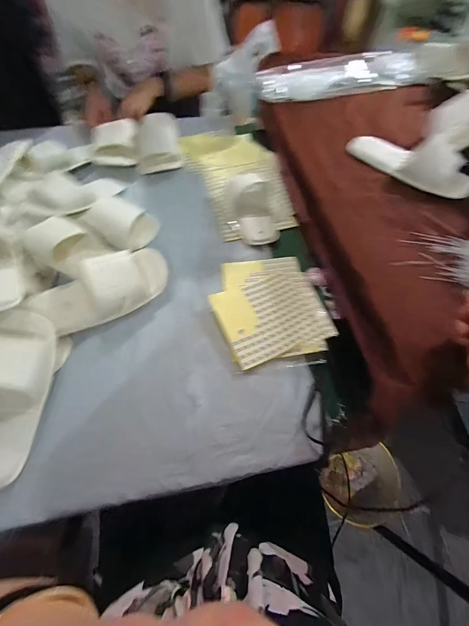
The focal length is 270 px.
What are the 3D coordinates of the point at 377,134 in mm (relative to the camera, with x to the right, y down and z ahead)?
(333, -414, 619)

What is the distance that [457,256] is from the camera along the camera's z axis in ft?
1.55

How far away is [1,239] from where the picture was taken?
20.40 inches

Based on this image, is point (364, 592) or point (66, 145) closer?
point (66, 145)

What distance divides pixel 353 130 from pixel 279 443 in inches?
27.74

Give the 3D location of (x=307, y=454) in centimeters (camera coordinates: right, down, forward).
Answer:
(11.4, 22.1, 41.6)

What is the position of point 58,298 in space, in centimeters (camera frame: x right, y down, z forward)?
(-31.6, -2.5, 47.9)

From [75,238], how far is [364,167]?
63.0 centimetres

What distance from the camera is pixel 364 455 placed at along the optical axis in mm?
862

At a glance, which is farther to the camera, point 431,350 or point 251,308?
point 251,308

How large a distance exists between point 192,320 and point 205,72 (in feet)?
2.74

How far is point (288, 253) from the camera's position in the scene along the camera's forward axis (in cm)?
59.1

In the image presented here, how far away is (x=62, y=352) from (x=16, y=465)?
0.568 ft

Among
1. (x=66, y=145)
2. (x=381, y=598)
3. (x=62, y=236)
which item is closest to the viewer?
(x=62, y=236)

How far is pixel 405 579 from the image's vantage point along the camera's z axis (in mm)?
837

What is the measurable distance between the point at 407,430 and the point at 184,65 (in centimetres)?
145.2

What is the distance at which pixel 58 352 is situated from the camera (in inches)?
17.96

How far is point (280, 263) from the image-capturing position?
1.880 feet

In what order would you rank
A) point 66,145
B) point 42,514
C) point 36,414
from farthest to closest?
1. point 66,145
2. point 36,414
3. point 42,514

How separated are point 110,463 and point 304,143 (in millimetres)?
766

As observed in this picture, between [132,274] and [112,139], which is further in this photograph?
[112,139]

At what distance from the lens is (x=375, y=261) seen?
503mm

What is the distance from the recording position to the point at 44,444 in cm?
41.5
